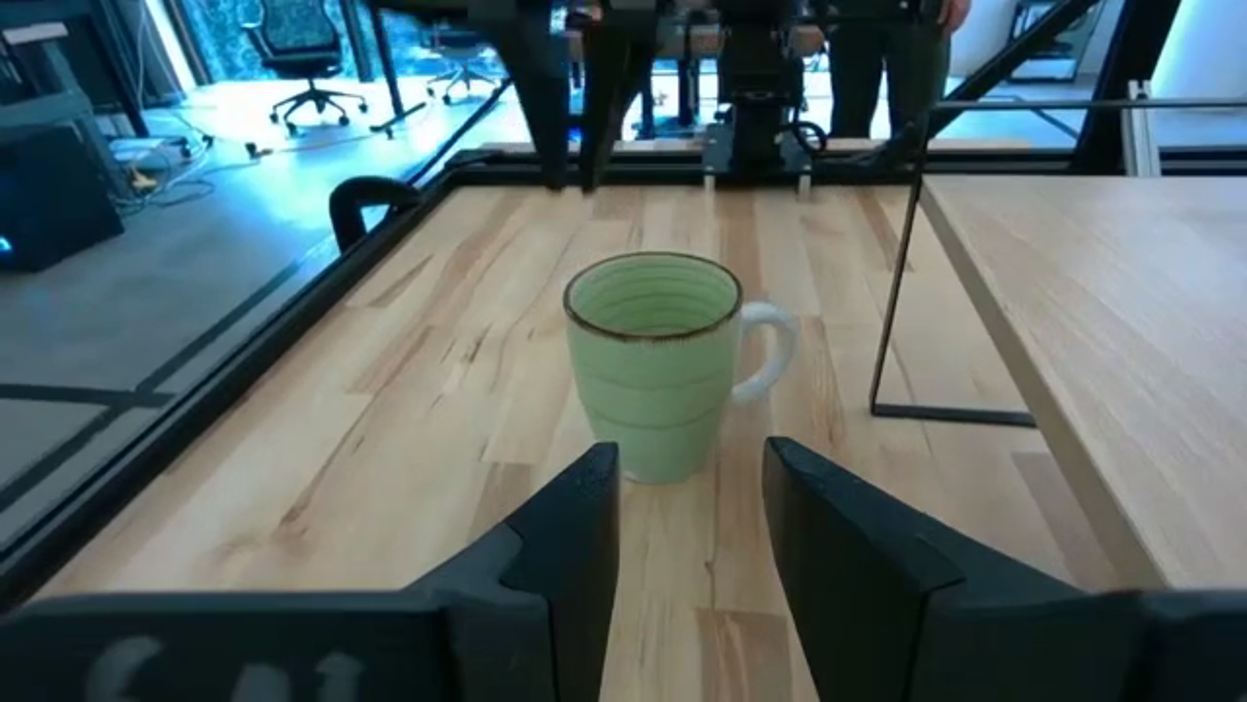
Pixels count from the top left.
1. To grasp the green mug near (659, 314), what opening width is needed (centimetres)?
approx. 10.1 centimetres
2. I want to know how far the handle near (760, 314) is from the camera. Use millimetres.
approx. 346 millimetres
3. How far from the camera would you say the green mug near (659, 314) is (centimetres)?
approx. 35.6 centimetres
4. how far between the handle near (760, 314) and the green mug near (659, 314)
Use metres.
approx. 0.056 metres
